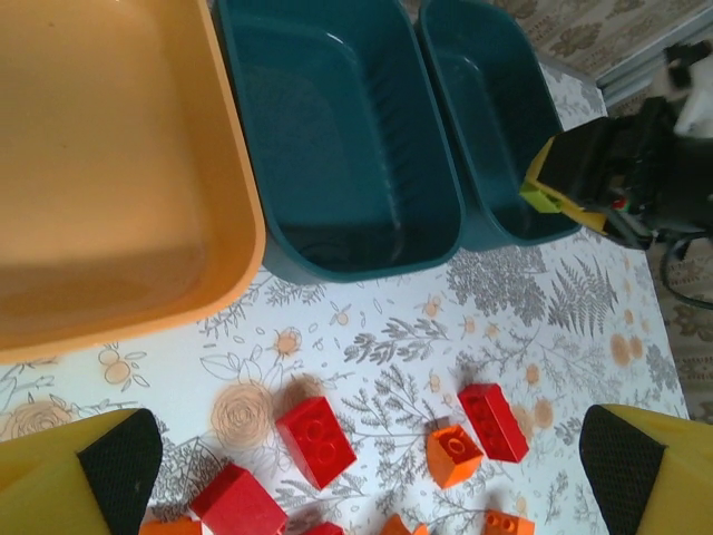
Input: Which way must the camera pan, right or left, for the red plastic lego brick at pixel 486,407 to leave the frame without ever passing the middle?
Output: Left
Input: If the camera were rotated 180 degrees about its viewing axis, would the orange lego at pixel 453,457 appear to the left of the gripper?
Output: Yes
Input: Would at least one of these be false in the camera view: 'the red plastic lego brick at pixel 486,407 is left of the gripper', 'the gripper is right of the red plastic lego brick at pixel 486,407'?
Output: Yes
